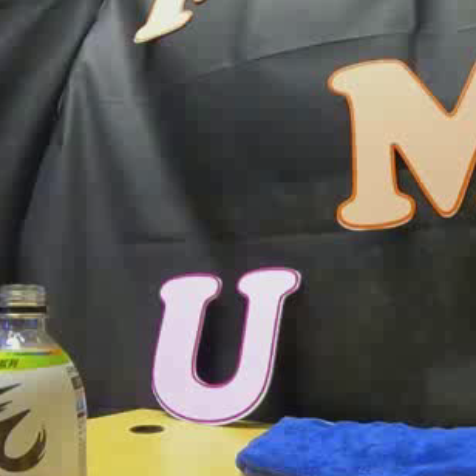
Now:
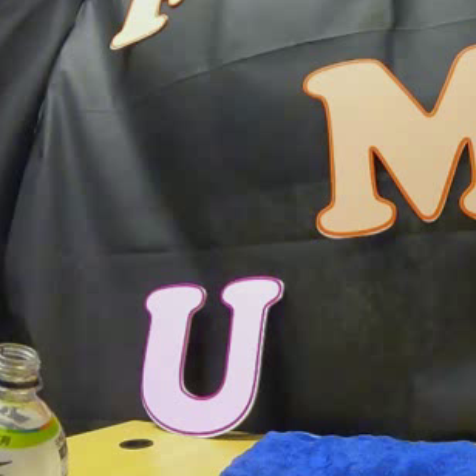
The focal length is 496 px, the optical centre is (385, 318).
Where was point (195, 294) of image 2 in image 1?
[211, 283]
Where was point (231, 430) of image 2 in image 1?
[241, 419]
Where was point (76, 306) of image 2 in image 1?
[90, 294]
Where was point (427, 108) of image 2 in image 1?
[447, 108]
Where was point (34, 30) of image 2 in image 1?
[59, 19]
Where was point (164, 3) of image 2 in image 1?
[189, 0]
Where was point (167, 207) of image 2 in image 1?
[186, 198]
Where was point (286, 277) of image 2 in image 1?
[303, 268]
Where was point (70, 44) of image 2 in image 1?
[93, 35]
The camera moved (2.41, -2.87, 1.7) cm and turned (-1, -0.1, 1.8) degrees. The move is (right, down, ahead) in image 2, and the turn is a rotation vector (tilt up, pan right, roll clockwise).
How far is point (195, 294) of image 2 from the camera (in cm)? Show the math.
Same point in image 1: (211, 283)
Lens distortion: too large to triangulate
Depth: about 85.4 cm
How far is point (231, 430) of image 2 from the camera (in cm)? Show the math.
Same point in image 1: (241, 419)
Lens distortion: too large to triangulate
Depth: about 80.9 cm
